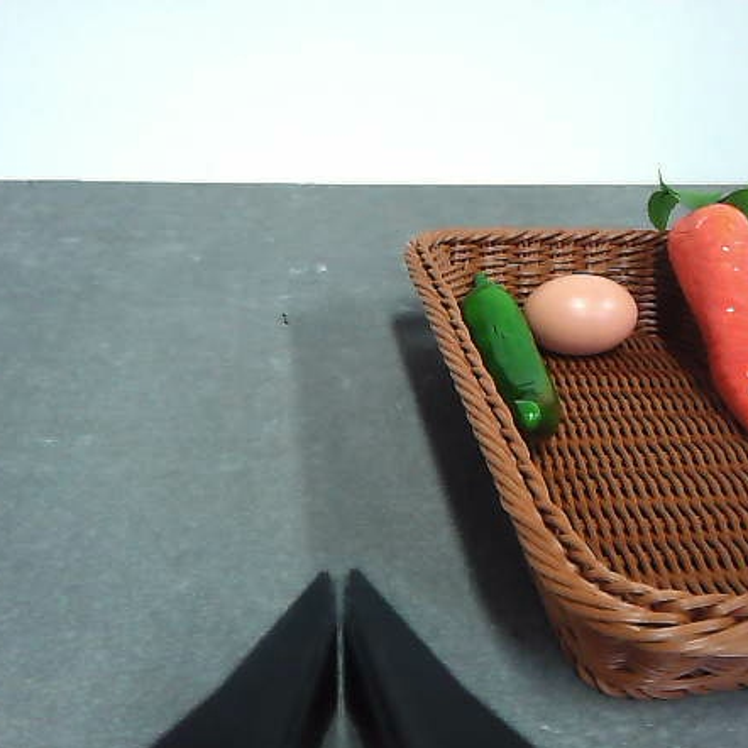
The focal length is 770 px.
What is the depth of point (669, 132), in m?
0.755
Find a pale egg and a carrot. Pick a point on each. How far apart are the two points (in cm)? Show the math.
Pale egg: pixel (581, 313), depth ≈ 42.9 cm
Carrot: pixel (725, 313), depth ≈ 40.5 cm
Difference across the image ≈ 6.7 cm
Depth difference = 42.9 - 40.5 = 2.4 cm
Total distance = √(difference across the image² + depth difference²) = √(6.7² + 2.4²) = 7.1 cm
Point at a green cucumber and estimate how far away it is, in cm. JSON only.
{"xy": [513, 354], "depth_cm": 36.9}
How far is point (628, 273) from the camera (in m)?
0.480
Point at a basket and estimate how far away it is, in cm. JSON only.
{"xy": [667, 508], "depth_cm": 33.5}
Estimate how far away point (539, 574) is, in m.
0.230
